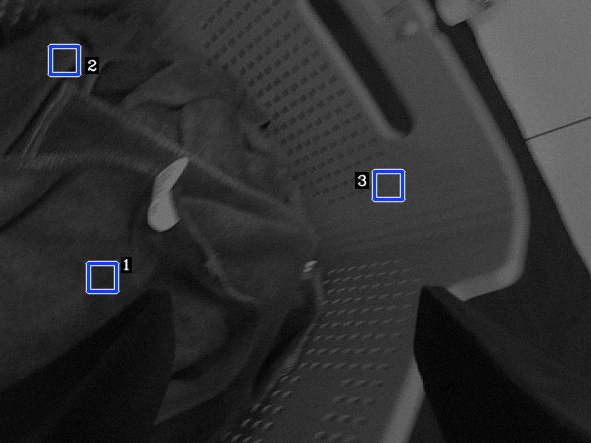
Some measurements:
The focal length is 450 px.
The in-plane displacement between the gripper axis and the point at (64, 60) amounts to 4.5 inches left and 2.2 inches up.
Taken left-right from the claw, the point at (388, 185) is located 2.8 inches right.
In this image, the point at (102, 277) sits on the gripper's left.
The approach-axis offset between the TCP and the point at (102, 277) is 3.8 inches.
